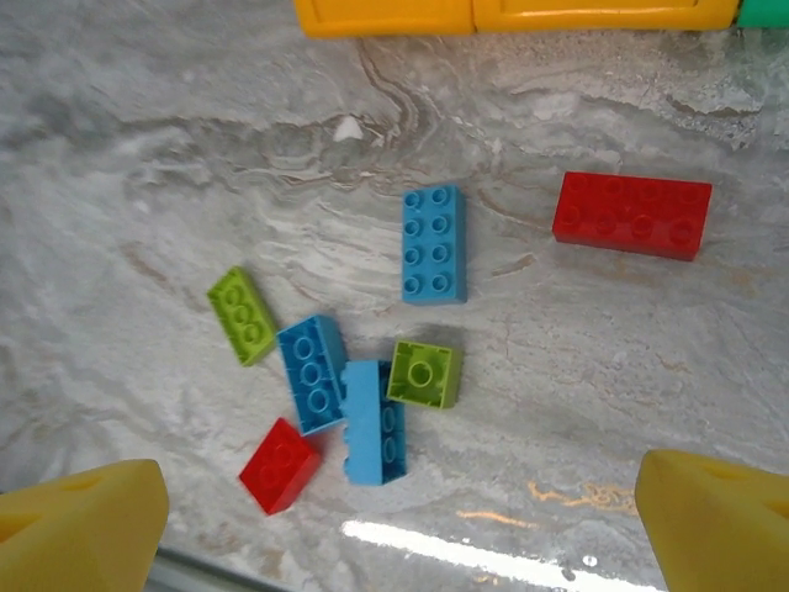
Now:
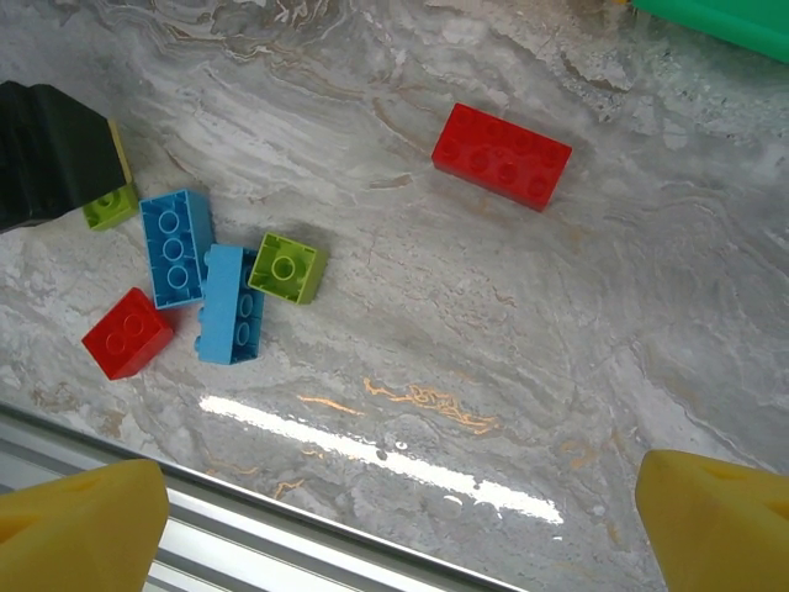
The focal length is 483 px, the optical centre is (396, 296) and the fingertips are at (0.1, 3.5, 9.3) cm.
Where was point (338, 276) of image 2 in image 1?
[477, 373]
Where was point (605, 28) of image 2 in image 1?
[710, 59]
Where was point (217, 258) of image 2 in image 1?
[354, 375]
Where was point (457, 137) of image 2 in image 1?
[576, 204]
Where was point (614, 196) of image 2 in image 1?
[780, 224]
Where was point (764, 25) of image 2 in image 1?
out of view
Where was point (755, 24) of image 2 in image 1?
out of view
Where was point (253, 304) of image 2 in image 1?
[395, 416]
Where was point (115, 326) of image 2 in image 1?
[266, 458]
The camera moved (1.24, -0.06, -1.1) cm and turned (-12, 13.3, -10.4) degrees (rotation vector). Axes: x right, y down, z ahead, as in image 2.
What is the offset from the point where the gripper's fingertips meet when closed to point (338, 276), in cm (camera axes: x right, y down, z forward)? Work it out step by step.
Same point in image 1: (477, 373)
Lens distortion: small
With the camera's turn undone = (477, 373) rotated by (12, -13.3, 10.4) degrees = (358, 274)
Disparity in x = 358 − 338 = 20 px
Pixels from centre = 358 − 396 = -38 px
Depth = (focal length × move right − pixels from centre × move ahead) / disparity = (483 × 1.24 − (-38) × (-1.1)) / 20 = (598.92 − 41.8) / 20 = 557.12 / 20 = 27.9 cm
Right of the camera = (x − centre x) × depth / focal length = (338 − 396) × 27.9 / 483 = -3.4 cm
Down from the camera = (y − centre y) × depth / focal length = (276 − 296) × 27.9 / 483 = -1.2 cm
From the fingertips = (right, down, depth) − fingertips = (-3.4, -1.2, 27.9) − (0.1, 3.5, 9.3) = (-3.5, -4.7, 18.6) cm
Between the fingers? no
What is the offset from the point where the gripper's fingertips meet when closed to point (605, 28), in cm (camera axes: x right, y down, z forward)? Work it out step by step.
Same point in image 1: (710, 59)
Lens distortion: small
With the camera's turn undone = (710, 59) rotated by (12, -13.3, 10.4) degrees = (639, 13)
Disparity in x = 639 − 605 = 34 px
Pixels from centre = 639 − 396 = 243 px
Depth = (focal length × move right − pixels from centre × move ahead) / disparity = (483 × 1.24 − 243 × (-1.1)) / 34 = (598.92 − (-267.3)) / 34 = 866.22 / 34 = 25.5 cm
Right of the camera ≈ 11.2 cm
Down from the camera ≈ -14.3 cm
From the fingertips = (right, down, depth) − fingertips = (11.2, -14.3, 25.5) − (0.1, 3.5, 9.3) = (11.1, -17.8, 16.2) cm
Between the fingers? no
